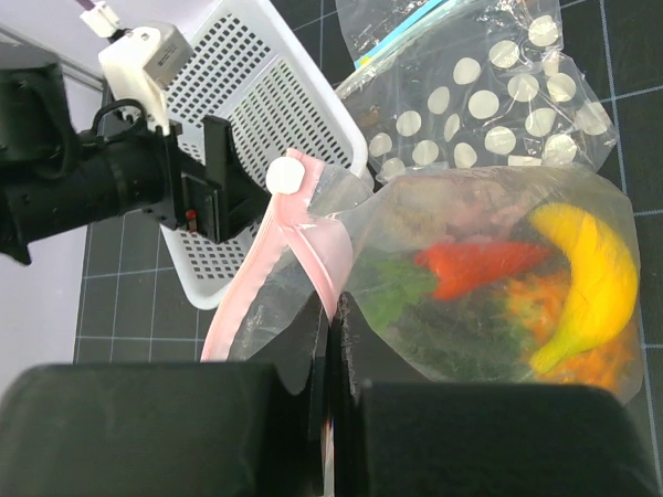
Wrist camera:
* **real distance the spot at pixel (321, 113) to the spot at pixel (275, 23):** 117 mm
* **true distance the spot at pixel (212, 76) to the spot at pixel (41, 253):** 473 mm
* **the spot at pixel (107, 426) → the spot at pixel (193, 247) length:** 515 mm
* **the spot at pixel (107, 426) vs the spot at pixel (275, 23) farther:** The spot at pixel (275, 23)
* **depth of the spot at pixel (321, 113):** 554 mm
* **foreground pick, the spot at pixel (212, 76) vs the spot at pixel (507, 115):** The spot at pixel (507, 115)
